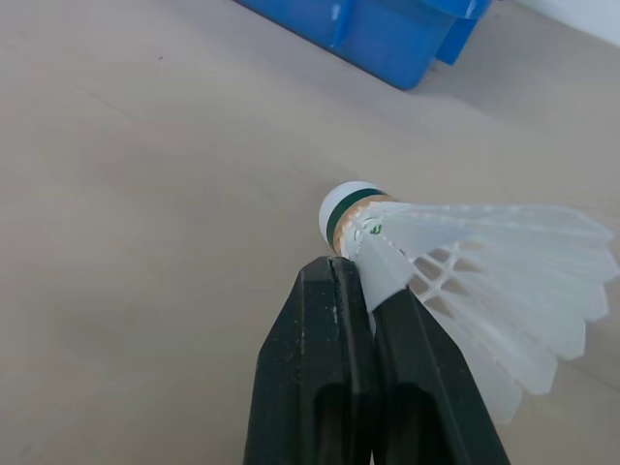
Which is at less depth: the point at column 356, row 65 or the point at column 280, row 184? Tell me briefly. I'd say the point at column 280, row 184.
Camera-wise, the point at column 297, row 106 or the shuttlecock at pixel column 456, row 271, which is closer? Tell me briefly. Pretty sure it's the shuttlecock at pixel column 456, row 271.
What's the depth of the point at column 235, row 59 in this frame? Tell me briefly. It's roughly 19.6 centimetres from the lens.
